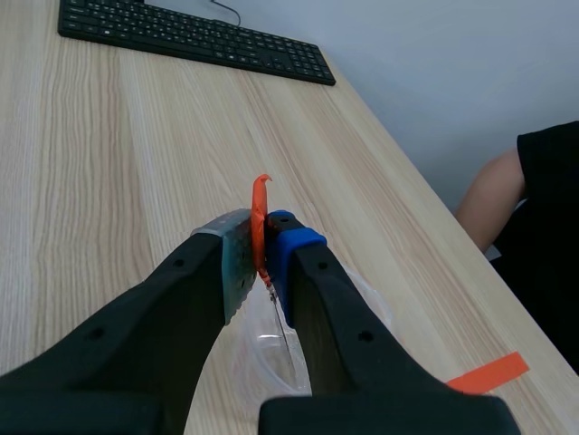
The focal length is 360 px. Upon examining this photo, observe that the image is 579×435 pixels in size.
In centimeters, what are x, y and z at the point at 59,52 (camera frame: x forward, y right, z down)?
(41.7, -28.2, -19.5)

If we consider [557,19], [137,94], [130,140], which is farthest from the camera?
[557,19]

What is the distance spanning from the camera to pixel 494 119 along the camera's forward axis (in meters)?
0.69

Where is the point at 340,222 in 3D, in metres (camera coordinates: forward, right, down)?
(0.398, 0.051, 0.008)

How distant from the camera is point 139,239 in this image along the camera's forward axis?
0.963 feet

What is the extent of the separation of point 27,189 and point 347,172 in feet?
1.13

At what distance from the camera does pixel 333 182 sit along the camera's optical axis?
44.2cm

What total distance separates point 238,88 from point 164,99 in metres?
0.12

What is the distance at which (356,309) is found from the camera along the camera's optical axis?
7.3cm

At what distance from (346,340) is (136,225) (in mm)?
278

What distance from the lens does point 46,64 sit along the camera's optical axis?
0.39 metres

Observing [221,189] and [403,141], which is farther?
[403,141]

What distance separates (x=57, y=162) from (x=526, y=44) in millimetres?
728

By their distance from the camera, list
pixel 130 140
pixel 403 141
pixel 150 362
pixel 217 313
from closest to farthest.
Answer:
pixel 150 362
pixel 217 313
pixel 130 140
pixel 403 141

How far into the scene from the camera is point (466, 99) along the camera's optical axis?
692mm

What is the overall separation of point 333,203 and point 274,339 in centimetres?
18.7

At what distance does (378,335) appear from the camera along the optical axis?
6.6 cm

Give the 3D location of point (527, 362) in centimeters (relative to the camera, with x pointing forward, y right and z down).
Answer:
(36.0, 24.0, 15.1)

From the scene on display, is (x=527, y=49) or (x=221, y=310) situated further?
(x=527, y=49)

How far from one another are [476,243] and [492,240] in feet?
0.10

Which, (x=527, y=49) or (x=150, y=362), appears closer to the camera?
(x=150, y=362)

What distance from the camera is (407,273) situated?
1.259 ft

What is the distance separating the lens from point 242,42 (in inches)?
22.76
